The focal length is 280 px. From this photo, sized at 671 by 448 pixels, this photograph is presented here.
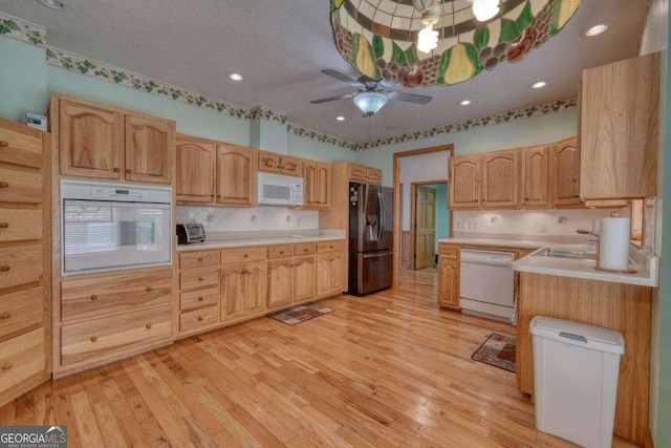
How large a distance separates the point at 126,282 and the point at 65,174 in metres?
0.92

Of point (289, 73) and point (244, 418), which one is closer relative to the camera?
point (244, 418)

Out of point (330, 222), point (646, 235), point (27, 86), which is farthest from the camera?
point (330, 222)

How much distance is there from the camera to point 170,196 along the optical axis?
8.30ft

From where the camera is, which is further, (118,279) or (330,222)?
(330,222)

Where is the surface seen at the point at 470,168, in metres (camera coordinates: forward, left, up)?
(3.80, -1.85, 0.76)

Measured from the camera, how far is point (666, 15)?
1334 mm

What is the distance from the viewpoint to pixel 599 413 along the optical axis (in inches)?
55.8

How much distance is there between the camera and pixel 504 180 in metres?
3.54

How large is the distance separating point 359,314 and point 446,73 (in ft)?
9.85

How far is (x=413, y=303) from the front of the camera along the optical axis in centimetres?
388

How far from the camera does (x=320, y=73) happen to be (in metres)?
2.86

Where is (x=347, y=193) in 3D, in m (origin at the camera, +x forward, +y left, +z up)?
(4.29, -0.19, 0.47)

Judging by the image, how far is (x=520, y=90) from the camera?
3.11 meters

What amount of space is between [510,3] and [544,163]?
317 centimetres

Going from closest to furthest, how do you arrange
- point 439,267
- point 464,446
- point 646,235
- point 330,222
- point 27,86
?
point 464,446, point 646,235, point 27,86, point 439,267, point 330,222

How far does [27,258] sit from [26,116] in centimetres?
101

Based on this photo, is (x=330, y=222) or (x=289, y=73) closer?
(x=289, y=73)

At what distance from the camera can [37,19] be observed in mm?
2084

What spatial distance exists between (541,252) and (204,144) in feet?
11.3

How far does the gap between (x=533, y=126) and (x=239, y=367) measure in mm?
4361

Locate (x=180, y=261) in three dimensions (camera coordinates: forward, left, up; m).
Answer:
(2.62, 1.46, -0.36)

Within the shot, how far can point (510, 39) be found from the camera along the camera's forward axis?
30.1 inches
